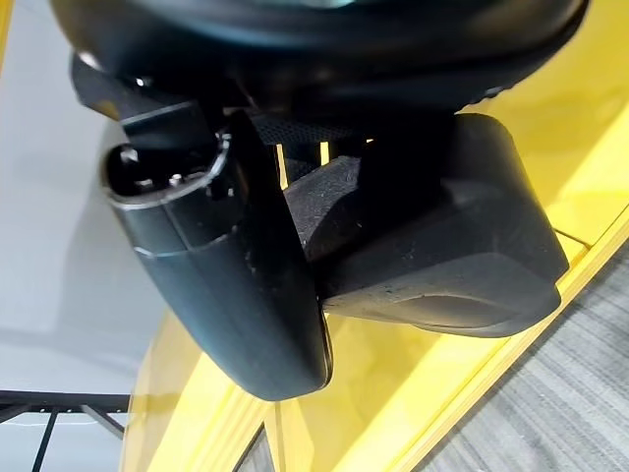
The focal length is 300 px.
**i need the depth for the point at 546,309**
Somewhere near 0.105 m.

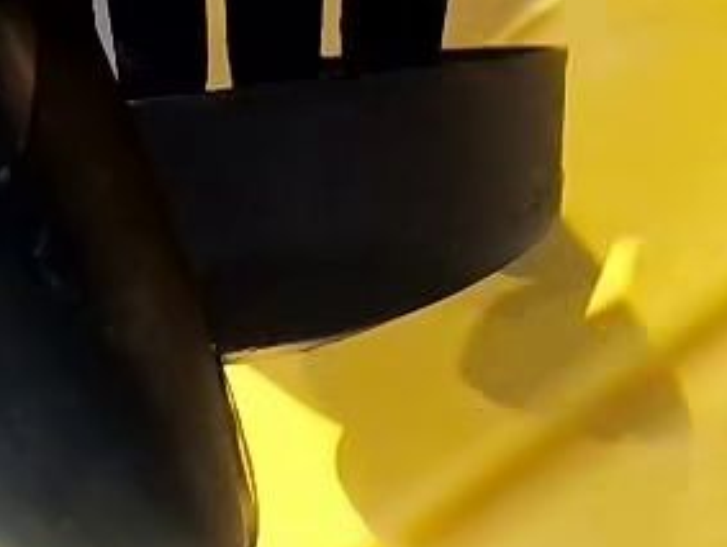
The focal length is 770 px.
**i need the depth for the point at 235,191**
Somewhere near 0.072 m.

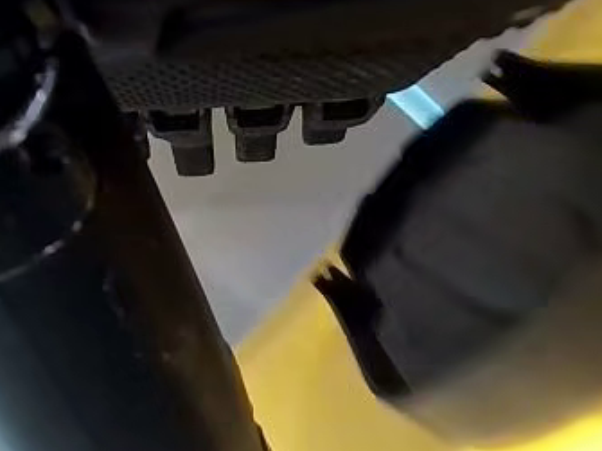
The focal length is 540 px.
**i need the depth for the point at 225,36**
Somewhere near 0.063 m.

